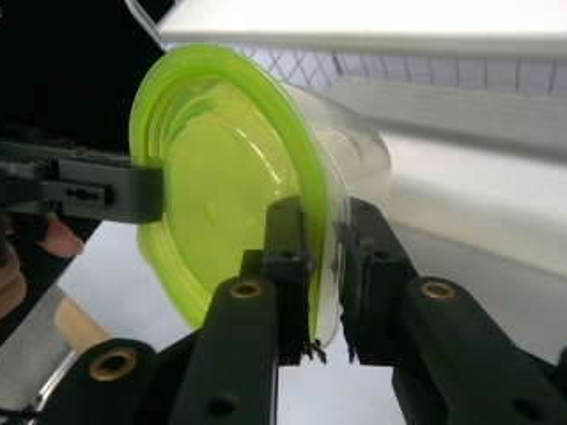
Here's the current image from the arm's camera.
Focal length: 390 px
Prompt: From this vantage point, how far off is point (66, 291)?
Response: Roughly 49.4cm.

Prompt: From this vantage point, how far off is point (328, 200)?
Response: Roughly 10.1cm.

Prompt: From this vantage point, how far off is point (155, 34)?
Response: Roughly 27.5cm.

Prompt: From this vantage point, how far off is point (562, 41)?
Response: Roughly 13.0cm.

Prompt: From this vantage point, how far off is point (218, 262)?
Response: Roughly 15.6cm.

